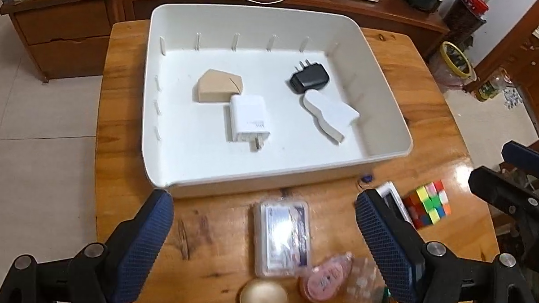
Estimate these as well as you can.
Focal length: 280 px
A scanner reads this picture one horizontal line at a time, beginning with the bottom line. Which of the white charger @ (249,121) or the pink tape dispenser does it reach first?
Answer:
The pink tape dispenser.
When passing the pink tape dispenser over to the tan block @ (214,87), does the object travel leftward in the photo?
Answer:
Yes.
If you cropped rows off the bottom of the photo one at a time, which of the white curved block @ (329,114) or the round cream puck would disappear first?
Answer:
The round cream puck.
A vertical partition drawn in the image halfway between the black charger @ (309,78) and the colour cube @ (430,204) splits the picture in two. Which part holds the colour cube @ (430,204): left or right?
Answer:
Right.
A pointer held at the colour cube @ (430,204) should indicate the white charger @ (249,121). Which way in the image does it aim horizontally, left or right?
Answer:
Left.
